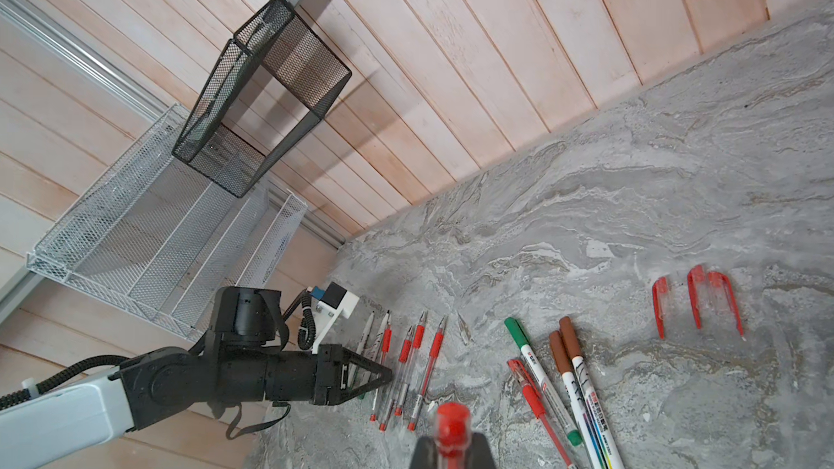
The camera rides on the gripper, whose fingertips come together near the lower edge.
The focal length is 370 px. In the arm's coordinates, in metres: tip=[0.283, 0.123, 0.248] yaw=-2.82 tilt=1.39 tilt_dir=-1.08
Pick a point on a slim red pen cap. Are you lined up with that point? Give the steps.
Slim red pen cap: at (452, 423)
Where the gripper would land if lowered vertically: (443, 455)
Error right in the image ≈ 0.009 m
Error up in the image ≈ 0.002 m
Image right, in the arm's axes = (cos(yaw), sin(yaw)) = (cos(-2.82), sin(-2.82)) = (-0.949, -0.316)
Image up, in the arm's axes = (-sin(yaw), cos(yaw)) = (0.316, -0.949)
Move = error right × image right + error up × image up = 0.009 × (-0.949, -0.316) + 0.002 × (0.316, -0.949) = (-0.008, -0.005) m
New position = tip + move = (0.283, 0.123) + (-0.008, -0.005) = (0.275, 0.118) m
Length of the move = √((-0.008)² + (-0.005)²) = 0.009 m
Lined up (within 0.02 m)? 0.009 < 0.02, so yes
